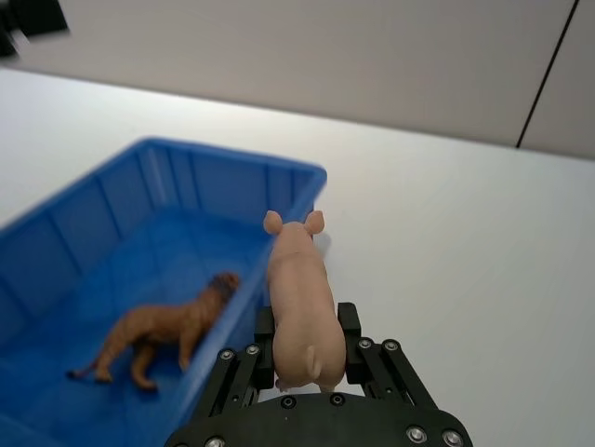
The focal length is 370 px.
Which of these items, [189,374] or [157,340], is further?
[157,340]

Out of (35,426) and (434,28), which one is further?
(434,28)

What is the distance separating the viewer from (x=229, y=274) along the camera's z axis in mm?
256

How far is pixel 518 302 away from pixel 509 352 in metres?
0.05

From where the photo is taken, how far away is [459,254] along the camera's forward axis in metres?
0.32

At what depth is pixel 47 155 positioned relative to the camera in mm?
464

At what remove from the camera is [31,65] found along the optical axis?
0.72 m

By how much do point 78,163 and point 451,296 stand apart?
17.44 inches

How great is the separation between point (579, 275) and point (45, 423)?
0.40m

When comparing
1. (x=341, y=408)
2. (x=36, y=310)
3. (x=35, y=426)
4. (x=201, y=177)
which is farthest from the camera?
(x=201, y=177)

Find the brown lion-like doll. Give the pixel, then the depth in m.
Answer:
[168, 328], 0.224 m

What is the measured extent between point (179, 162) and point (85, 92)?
436 millimetres

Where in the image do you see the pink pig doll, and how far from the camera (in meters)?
[299, 298], 0.157 meters

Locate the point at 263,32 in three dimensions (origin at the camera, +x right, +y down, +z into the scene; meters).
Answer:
(-0.047, -0.275, 0.523)

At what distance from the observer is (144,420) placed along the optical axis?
208 mm

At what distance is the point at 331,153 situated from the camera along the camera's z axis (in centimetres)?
46.8

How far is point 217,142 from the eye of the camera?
493 mm

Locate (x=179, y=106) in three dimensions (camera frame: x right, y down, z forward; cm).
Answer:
(-18.9, -19.0, 59.3)

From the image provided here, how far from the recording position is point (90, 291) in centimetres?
28.3

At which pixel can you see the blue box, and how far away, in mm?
[112,219], 312 mm
